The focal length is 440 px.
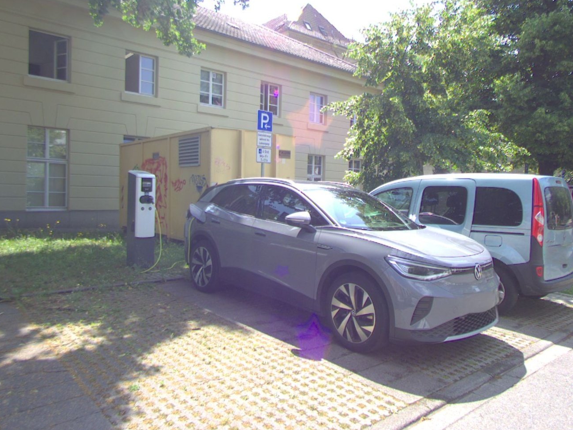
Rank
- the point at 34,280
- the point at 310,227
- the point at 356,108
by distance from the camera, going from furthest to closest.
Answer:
1. the point at 356,108
2. the point at 34,280
3. the point at 310,227

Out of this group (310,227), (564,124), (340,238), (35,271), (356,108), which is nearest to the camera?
(340,238)

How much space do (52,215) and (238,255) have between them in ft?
39.1

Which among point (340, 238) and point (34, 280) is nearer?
point (340, 238)

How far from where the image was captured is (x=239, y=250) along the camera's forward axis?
564cm

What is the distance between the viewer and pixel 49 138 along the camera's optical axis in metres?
15.3

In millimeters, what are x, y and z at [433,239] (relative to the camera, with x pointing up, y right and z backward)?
(-231, 1464, -4450)

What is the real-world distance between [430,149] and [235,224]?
572cm

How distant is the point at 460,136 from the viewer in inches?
401

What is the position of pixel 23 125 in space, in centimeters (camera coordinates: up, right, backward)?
(285, -871, -1428)

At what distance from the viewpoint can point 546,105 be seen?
515 inches

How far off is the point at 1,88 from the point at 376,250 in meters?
14.6

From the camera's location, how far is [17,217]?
14300 mm

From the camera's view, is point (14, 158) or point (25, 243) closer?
point (25, 243)

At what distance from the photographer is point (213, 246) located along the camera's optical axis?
617cm

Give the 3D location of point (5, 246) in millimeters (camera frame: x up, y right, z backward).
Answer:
(-608, -5584, -8671)

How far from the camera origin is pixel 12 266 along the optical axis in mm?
6986

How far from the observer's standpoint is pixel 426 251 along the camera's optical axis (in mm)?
3997

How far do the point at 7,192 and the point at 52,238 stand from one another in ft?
16.6

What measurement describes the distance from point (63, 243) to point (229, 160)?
4.08 meters

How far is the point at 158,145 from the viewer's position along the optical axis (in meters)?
11.4

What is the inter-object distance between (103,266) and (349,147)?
7219 mm

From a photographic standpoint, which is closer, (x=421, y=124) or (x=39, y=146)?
(x=421, y=124)
